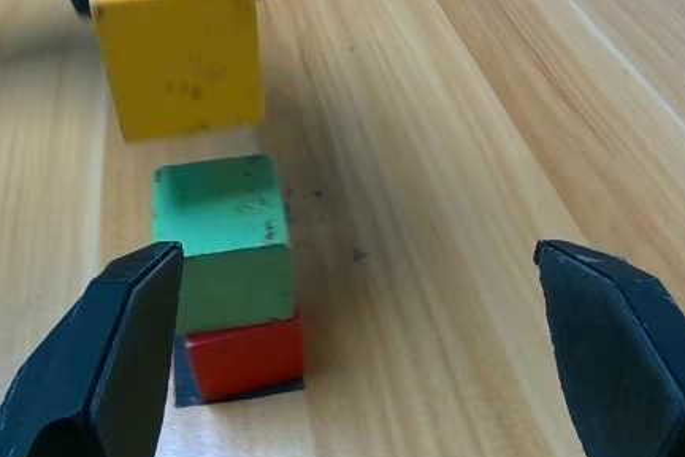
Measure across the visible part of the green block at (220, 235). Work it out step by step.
Physical size ≈ 5.5 cm
Opposite edges: (210, 160), (232, 325)
Apparent size = √((232 - 210)² + (325 - 160)²) = 166 px
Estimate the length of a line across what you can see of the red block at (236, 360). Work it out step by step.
Physical size ≈ 3.9 cm
Opposite edges: (193, 369), (303, 348)
Apparent size = √((303 - 193)² + (369 - 348)²) = 112 px
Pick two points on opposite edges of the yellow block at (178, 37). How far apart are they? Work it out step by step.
Physical size ≈ 4.1 cm
Opposite edges: (101, 47), (255, 28)
Apparent size = √((255 - 101)² + (47 - 28)²) = 155 px
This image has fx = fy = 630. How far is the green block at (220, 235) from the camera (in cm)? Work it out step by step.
Distance = focal length · physical size / apparent size = 630 · 5.5 / 166 = 20.9 cm
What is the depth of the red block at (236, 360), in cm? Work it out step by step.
Distance = focal length · physical size / apparent size = 630 · 3.9 / 112 = 21.9 cm
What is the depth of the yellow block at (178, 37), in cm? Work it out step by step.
Distance = focal length · physical size / apparent size = 630 · 4.1 / 155 = 16.7 cm
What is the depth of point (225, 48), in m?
0.168
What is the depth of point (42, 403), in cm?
7.8
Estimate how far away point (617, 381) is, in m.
0.091
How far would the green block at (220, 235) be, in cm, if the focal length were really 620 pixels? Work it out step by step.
Distance = focal length · physical size / apparent size = 620 · 5.5 / 166 = 20.5 cm
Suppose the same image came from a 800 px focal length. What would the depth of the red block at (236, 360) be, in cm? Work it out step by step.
Distance = focal length · physical size / apparent size = 800 · 3.9 / 112 = 27.9 cm
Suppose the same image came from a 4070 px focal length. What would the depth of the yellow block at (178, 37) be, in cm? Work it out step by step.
Distance = focal length · physical size / apparent size = 4070 · 4.1 / 155 = 107.7 cm
